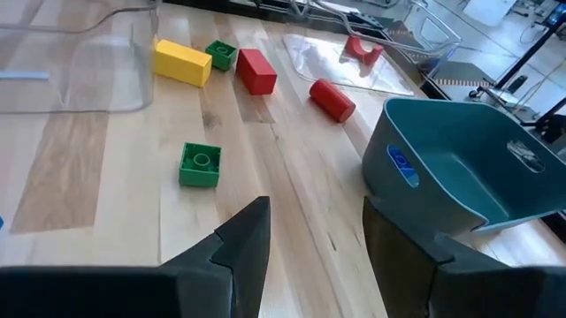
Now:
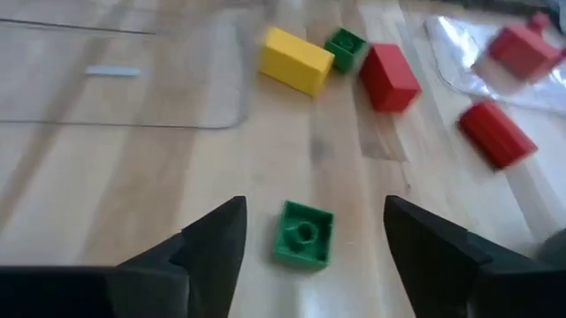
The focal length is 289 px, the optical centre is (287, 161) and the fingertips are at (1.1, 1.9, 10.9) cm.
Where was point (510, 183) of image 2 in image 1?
[345, 130]
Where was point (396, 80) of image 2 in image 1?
[259, 70]
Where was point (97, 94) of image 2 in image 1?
[11, 92]
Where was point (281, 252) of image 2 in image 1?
[185, 170]
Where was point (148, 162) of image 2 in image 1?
[70, 137]
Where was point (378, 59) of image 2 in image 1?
[244, 57]
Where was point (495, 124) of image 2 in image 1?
[328, 92]
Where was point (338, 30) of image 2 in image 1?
[214, 41]
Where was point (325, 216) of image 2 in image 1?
[215, 150]
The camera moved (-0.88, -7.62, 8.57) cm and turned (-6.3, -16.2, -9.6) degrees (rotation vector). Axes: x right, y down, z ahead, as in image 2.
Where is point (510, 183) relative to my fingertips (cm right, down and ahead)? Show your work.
In image 1: (345, 130)
Lens distortion: small
Corrected for the turn = (345, 130) rotated by (6.3, 16.2, 9.6) degrees = (447, 111)
Parallax in y = 111 - 183 = -72 px
Pixels from centre = 111 - 161 = -50 px
Depth = (focal length · move down - pixels from centre · move ahead) / parallax = (289 · (-7.62) - (-50) · 8.57) / (-72) = (-2202.18 - (-428.5)) / (-72) = -1773.68 / (-72) = 24.6 cm
Right of the camera ≈ 19.3 cm
Down from the camera ≈ 1.9 cm
Offset = (right, down, depth) - fingertips = (19.3, 1.9, 24.6) - (1.1, 1.9, 10.9) = (18.2, 0.0, 13.7) cm
Between the fingers? no
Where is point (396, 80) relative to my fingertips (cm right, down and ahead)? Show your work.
In image 1: (259, 70)
Lens distortion: small
Corrected for the turn = (259, 70) rotated by (6.3, 16.2, 9.6) degrees = (361, 35)
Parallax in y = 35 - 80 = -45 px
Pixels from centre = 35 - 161 = -126 px
Depth = (focal length · move down - pixels from centre · move ahead) / parallax = (289 · (-7.62) - (-126) · 8.57) / (-45) = (-2202.18 - (-1079.82)) / (-45) = -1122.36 / (-45) = 24.9 cm
Right of the camera = (x - centre x) · depth / focal length = (396 - 287) · 24.9 / 289 = 9.4 cm
Down from the camera = (y - centre y) · depth / focal length = (80 - 161) · 24.9 / 289 = -7.0 cm
Offset = (right, down, depth) - fingertips = (9.4, -7.0, 24.9) - (1.1, 1.9, 10.9) = (8.3, -8.9, 14.0) cm
Between the fingers? no
